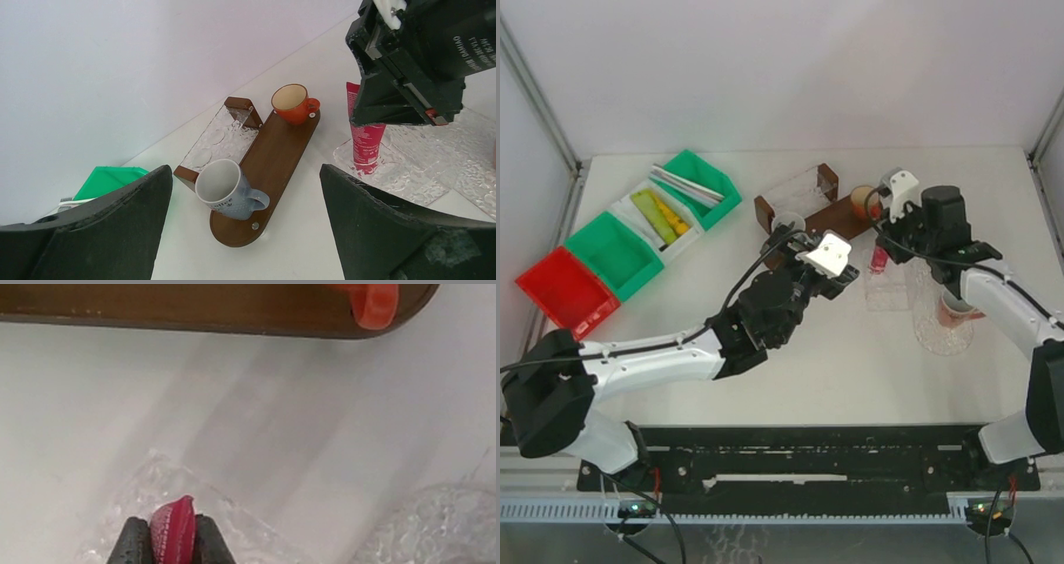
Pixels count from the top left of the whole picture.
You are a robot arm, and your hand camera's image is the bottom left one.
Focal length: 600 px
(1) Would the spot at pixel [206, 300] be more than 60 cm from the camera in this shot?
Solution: No.
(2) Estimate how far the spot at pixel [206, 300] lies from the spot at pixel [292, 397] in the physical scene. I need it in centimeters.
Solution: 6.6 cm.
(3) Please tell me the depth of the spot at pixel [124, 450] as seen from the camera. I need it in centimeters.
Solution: 29.4 cm.
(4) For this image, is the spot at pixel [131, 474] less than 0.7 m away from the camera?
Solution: Yes.
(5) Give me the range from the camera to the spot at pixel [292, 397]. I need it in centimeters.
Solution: 31.3 cm.
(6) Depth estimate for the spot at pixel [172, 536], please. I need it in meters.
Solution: 0.114 m.
